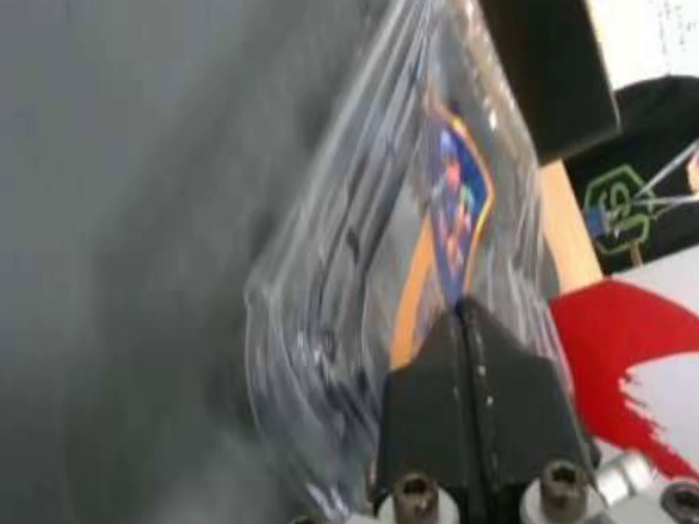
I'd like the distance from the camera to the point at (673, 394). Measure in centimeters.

27.6 cm

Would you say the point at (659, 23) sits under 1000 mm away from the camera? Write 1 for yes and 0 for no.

0

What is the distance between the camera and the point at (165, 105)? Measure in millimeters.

129 mm

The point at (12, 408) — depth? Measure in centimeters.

8.7 cm

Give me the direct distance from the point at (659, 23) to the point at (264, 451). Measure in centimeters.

264.8 cm

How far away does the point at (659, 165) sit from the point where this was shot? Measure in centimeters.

166.7 cm

